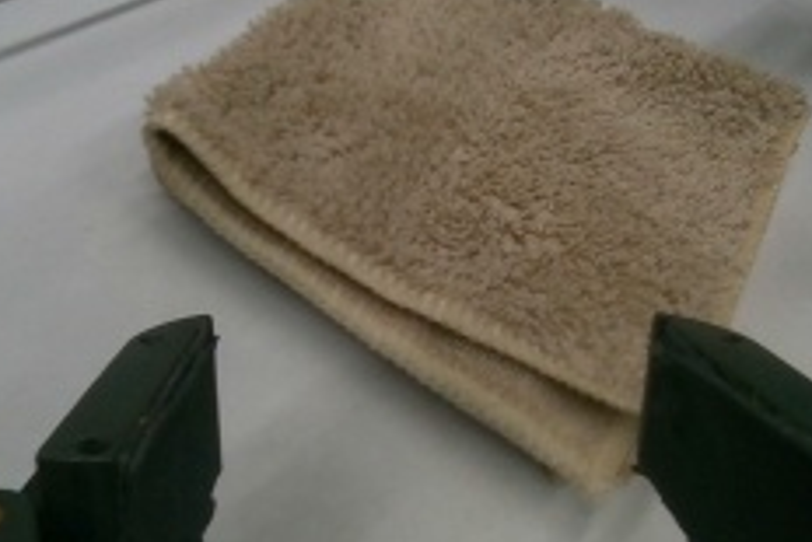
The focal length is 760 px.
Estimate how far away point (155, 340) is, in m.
0.094
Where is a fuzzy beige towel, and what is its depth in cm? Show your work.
Pixel: (470, 155)
Edge pixels: (270, 10), (730, 317)
Size in the image = √((730 - 270)² + (317 - 10)²) = 553 px
Physical size ≈ 12.7 cm
Depth = focal length × physical size / size in the image = 760 × 12.7 / 553 = 17.5 cm
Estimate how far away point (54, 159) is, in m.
0.177
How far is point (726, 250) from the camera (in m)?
0.171
